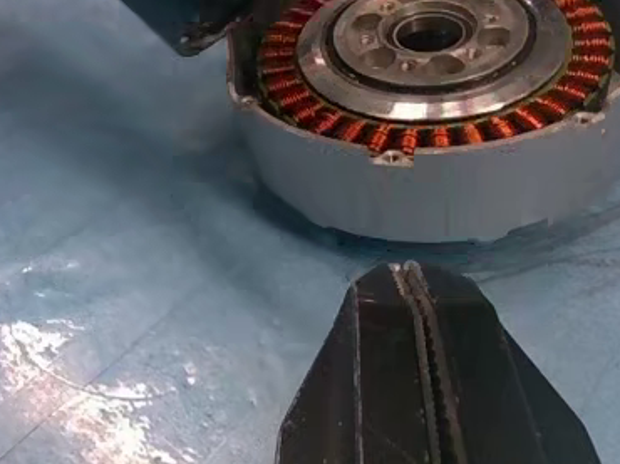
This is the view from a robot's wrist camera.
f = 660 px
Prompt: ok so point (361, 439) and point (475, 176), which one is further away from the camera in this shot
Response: Point (475, 176).

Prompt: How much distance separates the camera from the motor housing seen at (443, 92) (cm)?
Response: 14cm.

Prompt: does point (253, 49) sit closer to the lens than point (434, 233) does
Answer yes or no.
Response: No.

